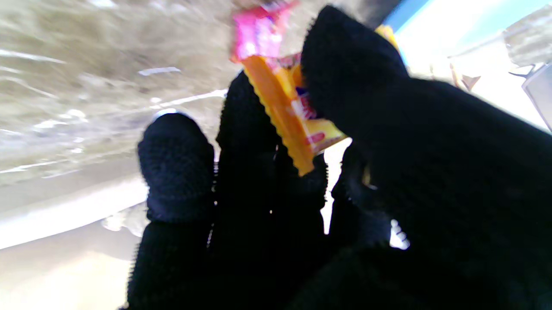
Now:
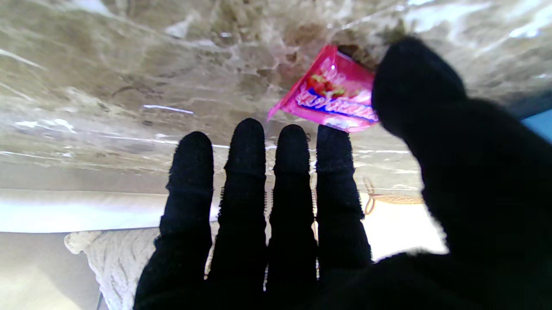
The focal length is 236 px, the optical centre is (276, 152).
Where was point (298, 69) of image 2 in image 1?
[242, 10]
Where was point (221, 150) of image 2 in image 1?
[205, 97]
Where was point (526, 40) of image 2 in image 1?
out of view
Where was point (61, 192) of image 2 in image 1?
[80, 188]
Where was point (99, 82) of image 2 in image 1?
[106, 62]
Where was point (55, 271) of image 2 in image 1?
[107, 249]
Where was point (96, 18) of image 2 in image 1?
[104, 11]
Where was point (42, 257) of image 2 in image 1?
[90, 243]
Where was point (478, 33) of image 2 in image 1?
out of view
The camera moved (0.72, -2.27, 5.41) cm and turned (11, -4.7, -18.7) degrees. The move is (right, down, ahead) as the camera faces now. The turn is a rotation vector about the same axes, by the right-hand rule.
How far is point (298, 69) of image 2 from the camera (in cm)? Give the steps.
Match in image 1: (242, 10)
Lens distortion: small
Corrected for the turn = (242, 10) rotated by (-11, 4.7, 18.7) degrees = (299, 65)
Disparity in y = 65 - 69 = -4 px, too small to triangulate
Estimated depth ≈ 9.0 cm
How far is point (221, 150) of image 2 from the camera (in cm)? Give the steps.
Match in image 1: (205, 97)
Lens distortion: small
Corrected for the turn = (205, 97) rotated by (-11, 4.7, 18.7) degrees = (240, 127)
Disparity in y = 127 - 150 = -23 px
Pixels from centre = 127 - 152 = -25 px
Depth = (focal length · move down - pixels from centre · move ahead) / disparity = (236 · (-2.27) - (-25) · 5.41) / (-23) = (-535.72 - (-135.25)) / (-23) = -400.47 / (-23) = 17.4 cm
